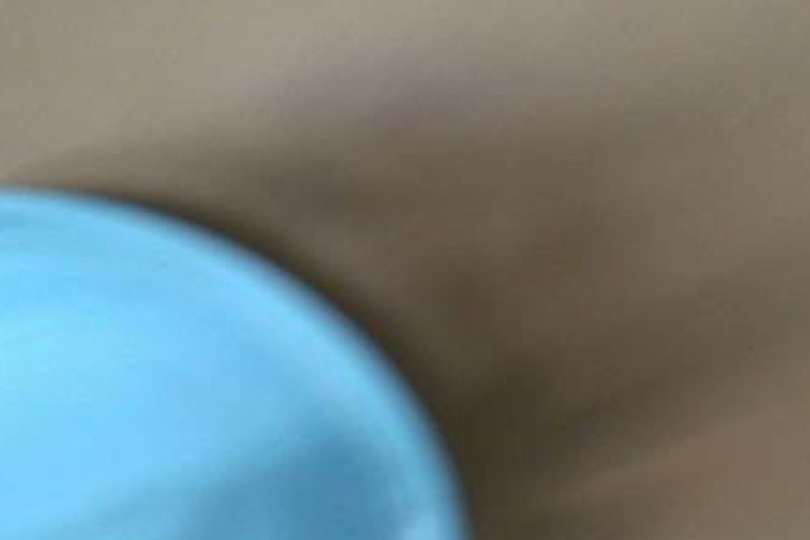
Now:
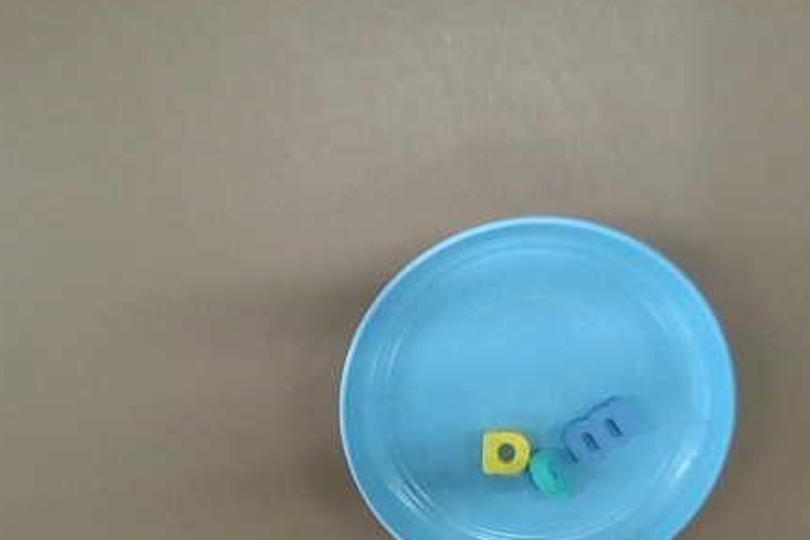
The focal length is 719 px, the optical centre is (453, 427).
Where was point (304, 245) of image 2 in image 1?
out of view
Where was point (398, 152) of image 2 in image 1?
out of view
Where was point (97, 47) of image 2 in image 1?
out of view
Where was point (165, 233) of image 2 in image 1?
out of view
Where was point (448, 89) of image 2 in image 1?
out of view
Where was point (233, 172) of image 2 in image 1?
out of view
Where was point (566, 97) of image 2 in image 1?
out of view
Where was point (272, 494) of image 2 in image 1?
out of view
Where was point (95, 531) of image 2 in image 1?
out of view
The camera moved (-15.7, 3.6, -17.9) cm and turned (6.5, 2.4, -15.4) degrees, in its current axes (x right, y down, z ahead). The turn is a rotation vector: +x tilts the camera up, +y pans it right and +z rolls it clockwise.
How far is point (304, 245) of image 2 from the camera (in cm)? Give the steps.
Same point in image 1: out of view, so can't triangulate
Depth ≈ 35.5 cm
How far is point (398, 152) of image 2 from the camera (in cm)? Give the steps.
Same point in image 1: out of view, so can't triangulate
Depth ≈ 34.1 cm
